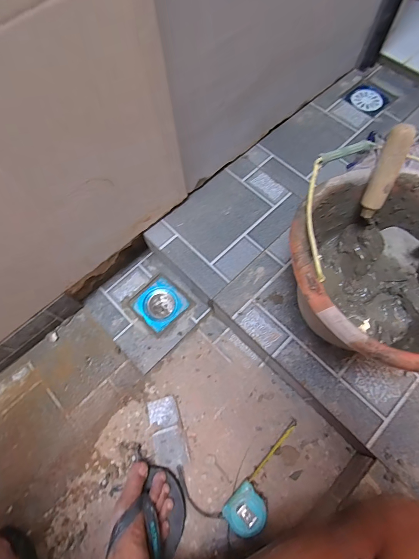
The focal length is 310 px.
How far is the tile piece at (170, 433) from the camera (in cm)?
58.5
